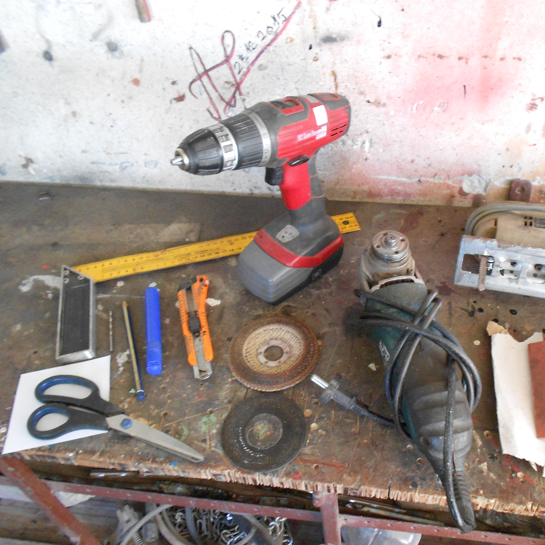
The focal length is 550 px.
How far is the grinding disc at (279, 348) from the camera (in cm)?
63.3
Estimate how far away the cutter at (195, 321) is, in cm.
65.7
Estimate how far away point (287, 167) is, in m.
0.593
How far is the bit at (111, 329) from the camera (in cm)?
66.0
